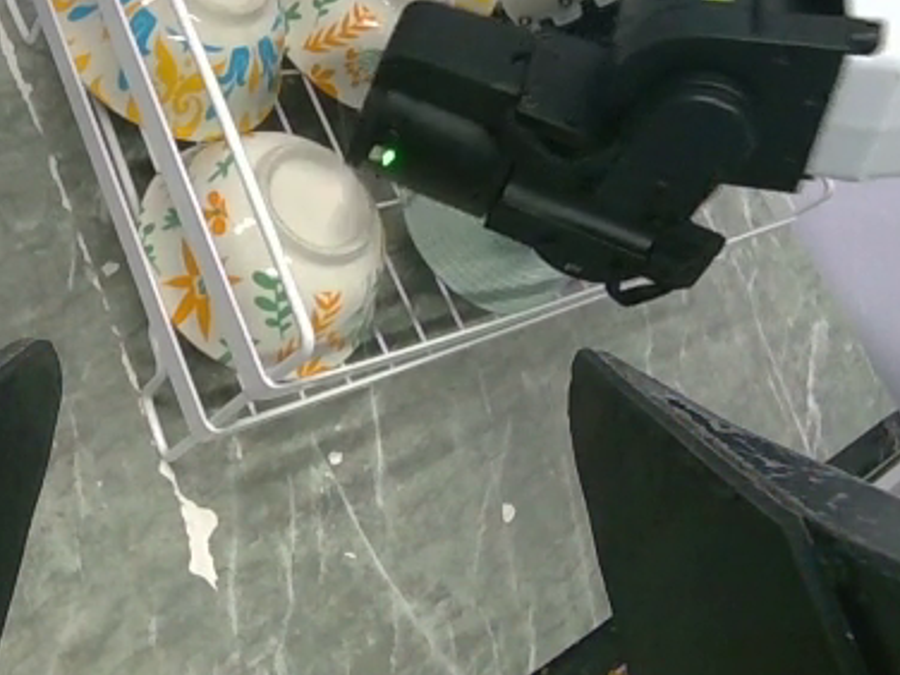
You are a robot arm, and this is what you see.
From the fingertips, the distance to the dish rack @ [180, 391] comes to 0.244 m.
